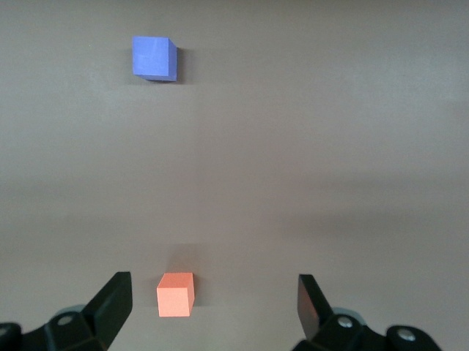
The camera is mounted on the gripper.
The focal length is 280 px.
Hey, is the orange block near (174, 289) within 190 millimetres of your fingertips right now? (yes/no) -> no
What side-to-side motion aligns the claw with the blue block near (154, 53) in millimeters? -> 121 left
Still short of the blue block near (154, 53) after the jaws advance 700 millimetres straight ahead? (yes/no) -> no
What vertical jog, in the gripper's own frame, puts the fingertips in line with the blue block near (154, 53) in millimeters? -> 227 up
